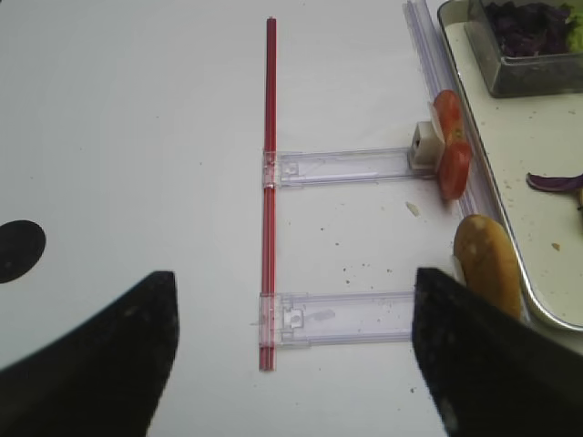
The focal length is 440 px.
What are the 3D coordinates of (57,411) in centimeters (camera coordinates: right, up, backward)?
(-3.3, -3.0, -6.3)

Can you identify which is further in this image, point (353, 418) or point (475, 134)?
point (475, 134)

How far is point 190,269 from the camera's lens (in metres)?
0.364

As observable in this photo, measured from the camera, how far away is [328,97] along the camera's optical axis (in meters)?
0.458

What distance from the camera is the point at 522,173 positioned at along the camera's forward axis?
390mm

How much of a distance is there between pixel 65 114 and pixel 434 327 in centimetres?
47.3

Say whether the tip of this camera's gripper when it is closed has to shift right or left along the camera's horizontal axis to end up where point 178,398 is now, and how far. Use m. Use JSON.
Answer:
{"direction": "left", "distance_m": 0.079}

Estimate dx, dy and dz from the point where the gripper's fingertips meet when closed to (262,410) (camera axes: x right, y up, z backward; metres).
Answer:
(-0.021, -0.115, -0.182)

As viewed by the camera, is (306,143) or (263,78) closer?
(306,143)

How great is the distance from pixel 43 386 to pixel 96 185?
0.384 m

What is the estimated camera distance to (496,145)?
1.343 feet

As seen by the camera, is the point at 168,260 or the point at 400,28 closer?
the point at 168,260

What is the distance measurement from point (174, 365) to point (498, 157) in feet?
1.054

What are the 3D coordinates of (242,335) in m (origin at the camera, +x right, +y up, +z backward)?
(-0.037, -0.102, -0.331)

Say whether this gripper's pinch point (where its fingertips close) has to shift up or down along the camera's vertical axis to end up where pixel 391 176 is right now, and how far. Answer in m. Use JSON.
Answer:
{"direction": "up", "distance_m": 0.047}

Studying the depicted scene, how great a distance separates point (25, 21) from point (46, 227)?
1.078 ft

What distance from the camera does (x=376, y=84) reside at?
46.3 centimetres

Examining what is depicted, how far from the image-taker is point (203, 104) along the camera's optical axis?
0.466m

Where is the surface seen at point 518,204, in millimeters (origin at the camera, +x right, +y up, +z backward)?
(188, -5, -374)

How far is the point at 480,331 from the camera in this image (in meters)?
0.084

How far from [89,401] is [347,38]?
493 millimetres

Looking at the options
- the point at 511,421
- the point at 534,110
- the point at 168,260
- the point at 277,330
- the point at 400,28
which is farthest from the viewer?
the point at 400,28

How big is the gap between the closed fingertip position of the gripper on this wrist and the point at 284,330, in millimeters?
221

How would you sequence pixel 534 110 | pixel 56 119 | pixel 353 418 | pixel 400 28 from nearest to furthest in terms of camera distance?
pixel 353 418
pixel 534 110
pixel 56 119
pixel 400 28

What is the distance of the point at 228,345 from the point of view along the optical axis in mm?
328

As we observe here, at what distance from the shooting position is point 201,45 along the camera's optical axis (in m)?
0.520

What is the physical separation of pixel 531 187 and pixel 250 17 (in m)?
0.365
